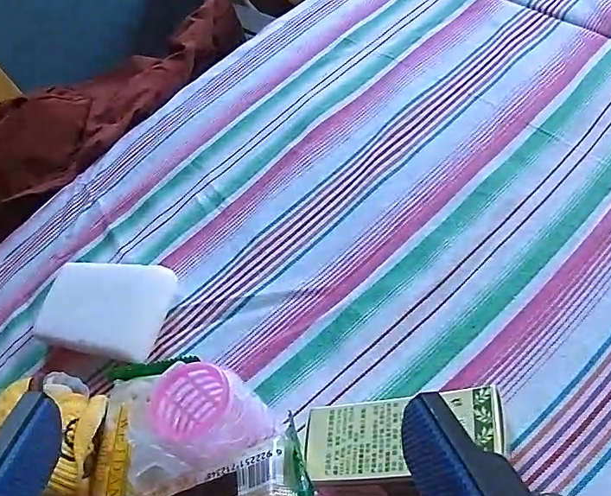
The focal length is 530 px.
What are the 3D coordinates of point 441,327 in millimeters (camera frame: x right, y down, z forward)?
(60, 35, 227)

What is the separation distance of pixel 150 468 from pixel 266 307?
0.107 metres

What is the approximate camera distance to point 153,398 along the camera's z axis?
0.615 ft

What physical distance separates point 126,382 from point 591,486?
22.3 cm

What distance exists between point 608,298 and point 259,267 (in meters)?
0.179

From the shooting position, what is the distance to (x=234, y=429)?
176mm

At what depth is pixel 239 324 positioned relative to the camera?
27.3cm

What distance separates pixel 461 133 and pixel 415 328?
0.397 feet

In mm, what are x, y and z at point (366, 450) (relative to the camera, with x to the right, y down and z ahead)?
(22, 68, 171)

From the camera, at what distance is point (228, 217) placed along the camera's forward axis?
32.4 centimetres

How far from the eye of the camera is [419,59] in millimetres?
339

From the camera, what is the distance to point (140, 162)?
398 mm

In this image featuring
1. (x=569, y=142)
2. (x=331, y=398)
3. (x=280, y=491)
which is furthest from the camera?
(x=569, y=142)

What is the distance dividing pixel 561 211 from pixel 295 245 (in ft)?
0.463

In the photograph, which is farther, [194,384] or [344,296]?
[344,296]

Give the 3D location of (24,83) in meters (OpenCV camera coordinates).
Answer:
(-0.477, -0.290, 0.794)

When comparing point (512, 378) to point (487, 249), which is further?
point (487, 249)

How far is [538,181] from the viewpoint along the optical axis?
0.248 m

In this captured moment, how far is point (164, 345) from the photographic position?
0.934 feet

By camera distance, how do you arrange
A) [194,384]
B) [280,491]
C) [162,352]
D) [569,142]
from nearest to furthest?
[280,491], [194,384], [569,142], [162,352]

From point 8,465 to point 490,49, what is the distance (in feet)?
1.123

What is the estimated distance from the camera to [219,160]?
36.0cm
